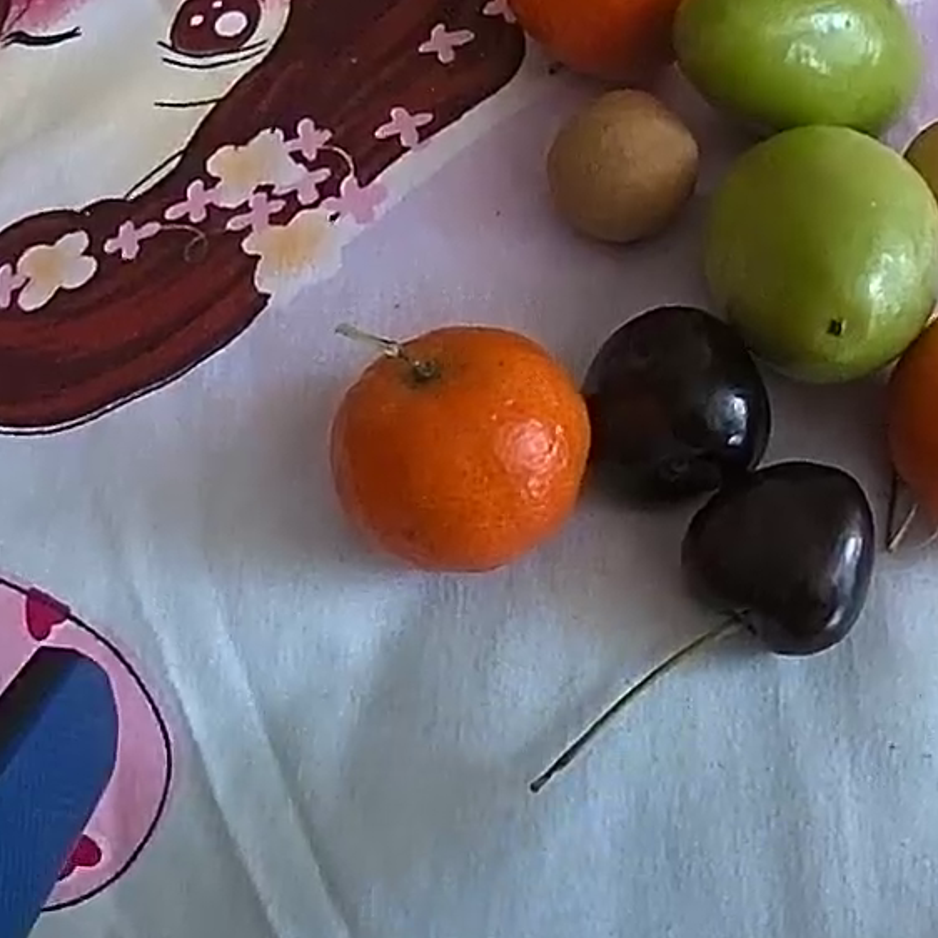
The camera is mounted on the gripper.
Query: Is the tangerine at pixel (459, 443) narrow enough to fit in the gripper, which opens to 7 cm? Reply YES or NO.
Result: YES.
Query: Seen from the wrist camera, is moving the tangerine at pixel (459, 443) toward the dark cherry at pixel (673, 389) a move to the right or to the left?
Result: right
